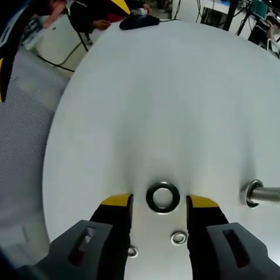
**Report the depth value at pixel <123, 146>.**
5.4 inches

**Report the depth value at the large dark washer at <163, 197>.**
4.6 inches

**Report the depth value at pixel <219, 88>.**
5.7 inches

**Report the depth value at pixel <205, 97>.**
5.6 inches

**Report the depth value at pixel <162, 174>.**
4.9 inches

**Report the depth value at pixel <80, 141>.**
5.9 inches

